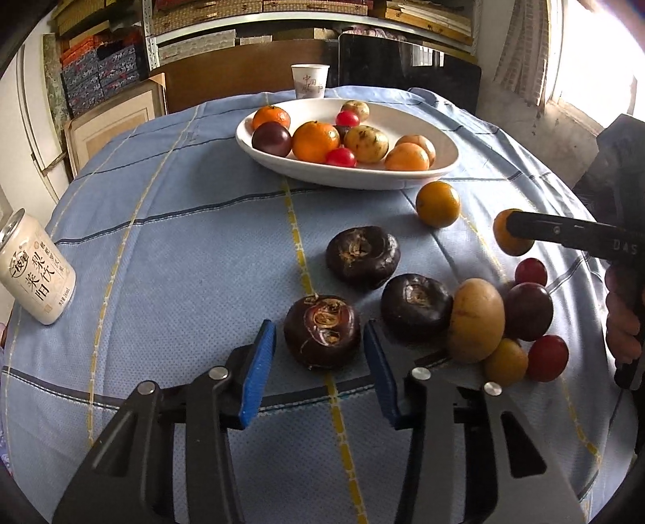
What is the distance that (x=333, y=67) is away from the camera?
0.943 meters

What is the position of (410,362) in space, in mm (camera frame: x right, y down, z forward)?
(35, 37, 84)

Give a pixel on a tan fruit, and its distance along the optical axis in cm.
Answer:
[476,320], 10.1 cm

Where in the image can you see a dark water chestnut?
(321, 336)

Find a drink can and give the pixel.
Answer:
[38,267]

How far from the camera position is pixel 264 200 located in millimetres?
206

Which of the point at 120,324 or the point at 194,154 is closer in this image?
the point at 120,324

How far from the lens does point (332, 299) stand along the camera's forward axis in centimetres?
12.6

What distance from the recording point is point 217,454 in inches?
1.74

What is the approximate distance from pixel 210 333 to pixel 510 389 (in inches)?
7.38

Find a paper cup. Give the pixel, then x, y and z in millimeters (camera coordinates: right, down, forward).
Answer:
[309,81], at (-18, -338, 363)

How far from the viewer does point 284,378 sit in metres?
0.118

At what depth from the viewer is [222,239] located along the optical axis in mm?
176

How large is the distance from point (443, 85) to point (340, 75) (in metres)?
0.645

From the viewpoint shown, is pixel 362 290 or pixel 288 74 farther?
pixel 288 74

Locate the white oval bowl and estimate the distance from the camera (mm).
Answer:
[363,179], 176 mm

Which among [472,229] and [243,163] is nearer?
[472,229]

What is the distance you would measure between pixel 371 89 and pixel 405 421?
2.187ft

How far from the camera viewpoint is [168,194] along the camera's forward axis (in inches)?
8.48

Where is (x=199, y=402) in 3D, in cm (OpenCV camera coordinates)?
(-3.7, 4.2, 6.1)

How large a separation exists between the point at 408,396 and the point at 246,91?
1319 mm

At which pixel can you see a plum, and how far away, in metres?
(528, 310), 0.110 metres

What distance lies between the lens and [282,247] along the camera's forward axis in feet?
0.565
